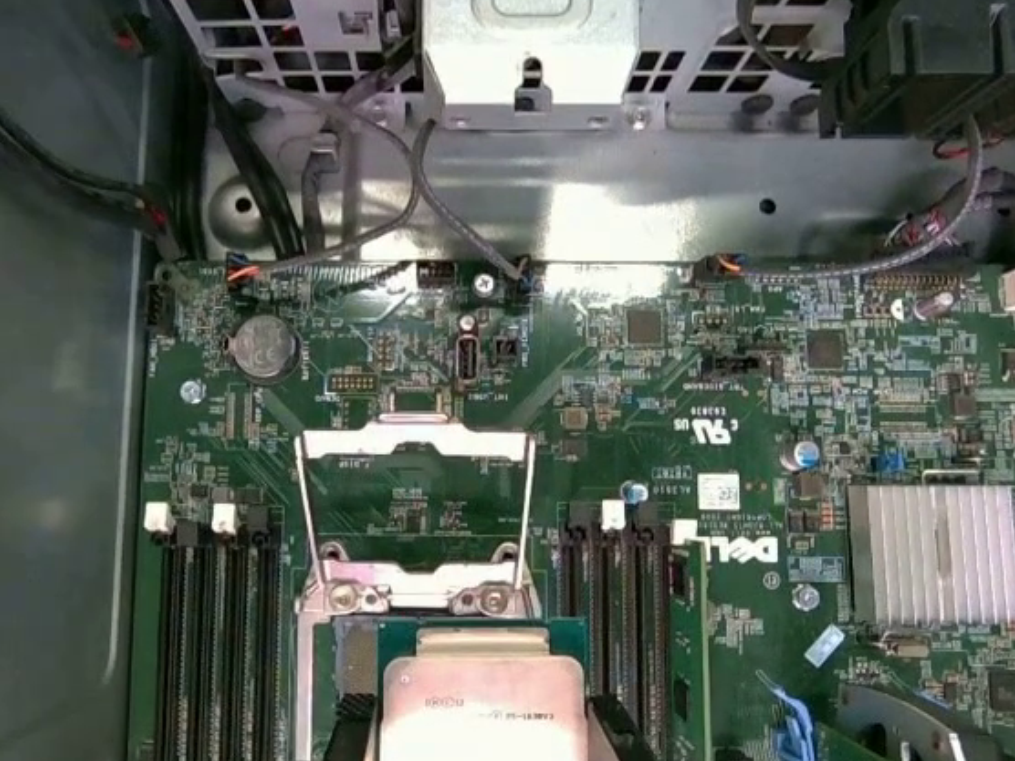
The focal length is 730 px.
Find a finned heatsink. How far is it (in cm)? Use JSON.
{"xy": [930, 552], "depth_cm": 21.7}
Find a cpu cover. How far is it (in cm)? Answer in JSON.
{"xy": [415, 437], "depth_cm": 18.4}
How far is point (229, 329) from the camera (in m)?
0.237
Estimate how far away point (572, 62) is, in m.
0.158
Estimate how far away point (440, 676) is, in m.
0.148
